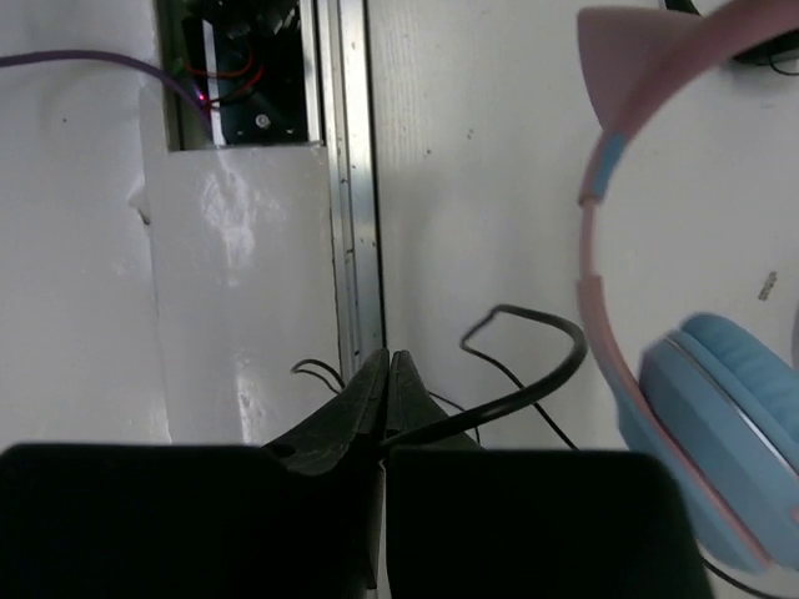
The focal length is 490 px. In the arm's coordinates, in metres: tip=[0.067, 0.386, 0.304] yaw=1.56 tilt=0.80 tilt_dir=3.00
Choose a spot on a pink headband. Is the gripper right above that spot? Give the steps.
Pink headband: at (614, 34)
Where the gripper would land: (362, 291)
Gap right in the picture ≈ 0.087 m
Gap up in the picture ≈ 0.115 m
Picture right, in the arm's axes = (cos(yaw), sin(yaw)) = (cos(1.56), sin(1.56)) = (0.011, 1.000)
Picture up, in the arm's axes = (-sin(yaw), cos(yaw)) = (-1.000, 0.011)
Move = gap right × picture right + gap up × picture up = 0.087 × (0.011, 1.000) + 0.115 × (-1.000, 0.011) = (-0.114, 0.088) m
New position = tip + move = (0.067, 0.386) + (-0.114, 0.088) = (-0.047, 0.474) m
Length of the move = √((-0.114)² + 0.088²) = 0.144 m
Lined up (within 0.02 m)? 0.144 ≥ 0.02, so no
